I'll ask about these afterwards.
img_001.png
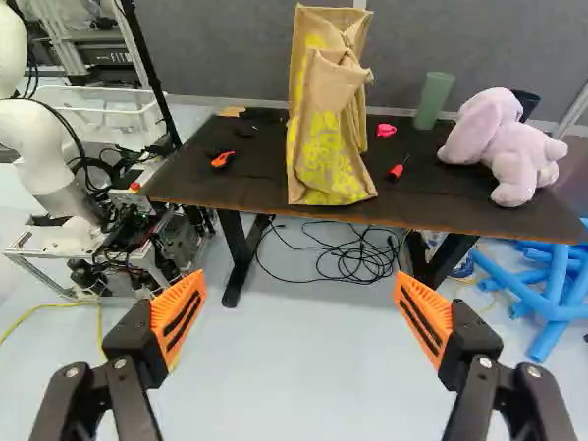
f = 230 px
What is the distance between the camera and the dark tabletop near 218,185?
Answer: About 24.5 inches.
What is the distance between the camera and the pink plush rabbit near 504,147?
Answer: That's 21.8 inches.
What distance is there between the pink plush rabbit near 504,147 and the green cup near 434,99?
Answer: It's about 14.5 inches.
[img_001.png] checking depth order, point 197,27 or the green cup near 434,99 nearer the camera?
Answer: The green cup near 434,99 is closer to the camera.
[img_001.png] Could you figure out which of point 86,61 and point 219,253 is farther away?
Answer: The farther one is point 86,61.
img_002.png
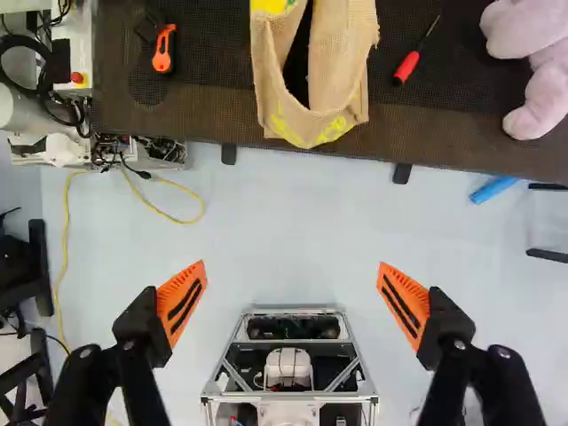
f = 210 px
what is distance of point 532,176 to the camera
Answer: Estimated at 17.8 inches.
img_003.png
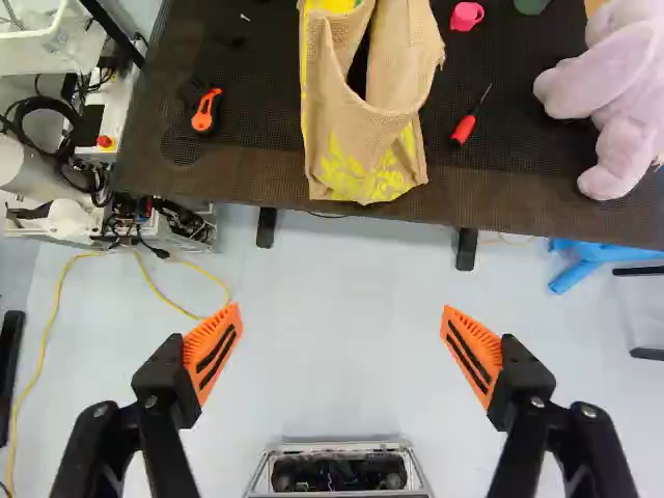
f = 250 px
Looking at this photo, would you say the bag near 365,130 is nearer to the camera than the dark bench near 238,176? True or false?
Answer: True.
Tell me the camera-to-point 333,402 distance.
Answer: I'd say 39.7 inches.
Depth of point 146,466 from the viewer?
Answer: Approximately 3.3 inches.
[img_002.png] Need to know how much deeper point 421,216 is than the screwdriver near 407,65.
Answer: It's 27.8 inches farther away.
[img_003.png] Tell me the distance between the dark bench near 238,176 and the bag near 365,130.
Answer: Straight line: 14.1 inches.
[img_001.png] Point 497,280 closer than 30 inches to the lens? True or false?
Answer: False.
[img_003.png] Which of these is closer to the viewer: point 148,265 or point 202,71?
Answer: Point 202,71 is closer to the camera.
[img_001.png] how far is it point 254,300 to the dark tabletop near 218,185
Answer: Around 24.7 inches.
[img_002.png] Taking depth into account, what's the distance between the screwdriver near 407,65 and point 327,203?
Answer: I'd say 28.9 inches.
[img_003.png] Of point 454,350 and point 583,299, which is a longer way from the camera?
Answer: Probably point 583,299.
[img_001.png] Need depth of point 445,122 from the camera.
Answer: Around 36.1 inches.
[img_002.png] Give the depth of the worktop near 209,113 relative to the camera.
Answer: About 17.9 inches from the camera.
